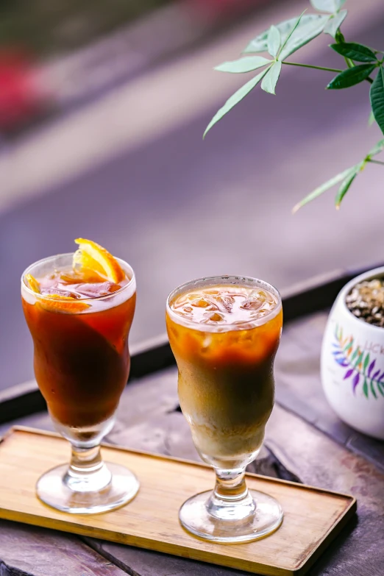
1. Tell me which of the point at (x=360, y=285) and the tall footed glass near (x=226, y=397) sits nearer to the lens.
a. the point at (x=360, y=285) b. the tall footed glass near (x=226, y=397)
b
2. What is the Euclidean distance between the point at (x=361, y=445) and the tall footed glass near (x=226, y=397)?
a. 25 cm b. 16 cm c. 41 cm
b
3. the glass foot near (x=85, y=490) further than 190 cm from cam
a. No b. Yes
a
